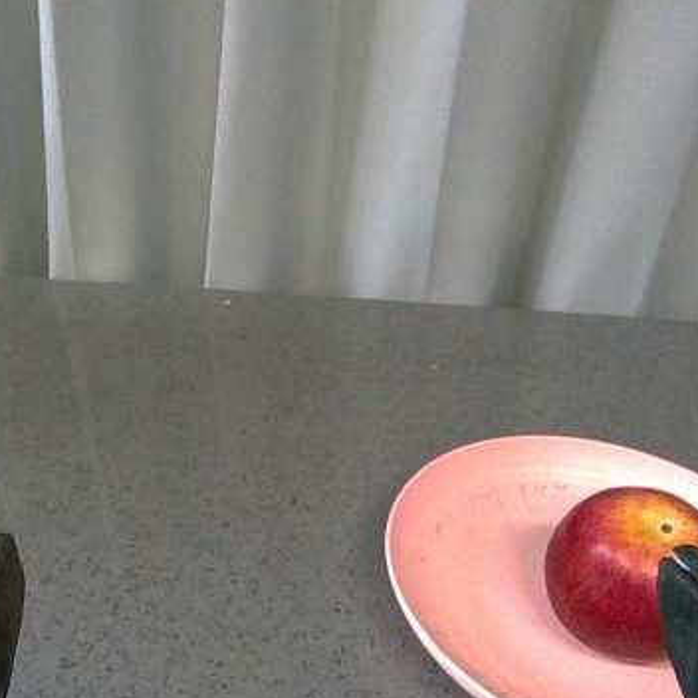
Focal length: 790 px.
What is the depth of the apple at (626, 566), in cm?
37.0
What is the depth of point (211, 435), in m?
0.548
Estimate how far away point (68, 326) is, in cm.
68.9
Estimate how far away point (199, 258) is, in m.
0.752
